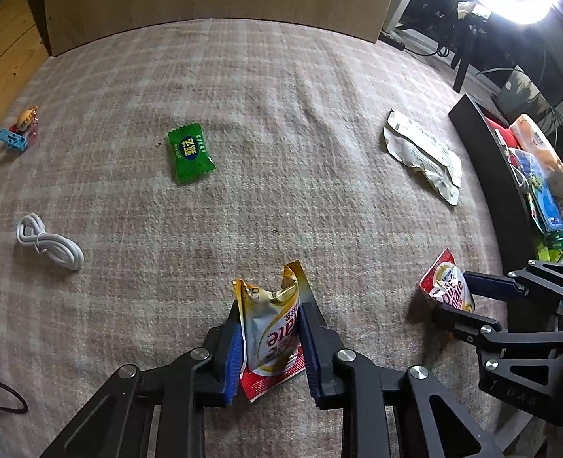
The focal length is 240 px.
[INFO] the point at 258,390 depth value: 10.3 cm
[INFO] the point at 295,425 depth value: 10.7 cm
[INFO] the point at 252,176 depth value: 15.8 cm
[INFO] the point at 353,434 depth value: 4.2 cm
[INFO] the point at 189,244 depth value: 13.5 cm
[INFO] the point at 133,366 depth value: 6.1 cm
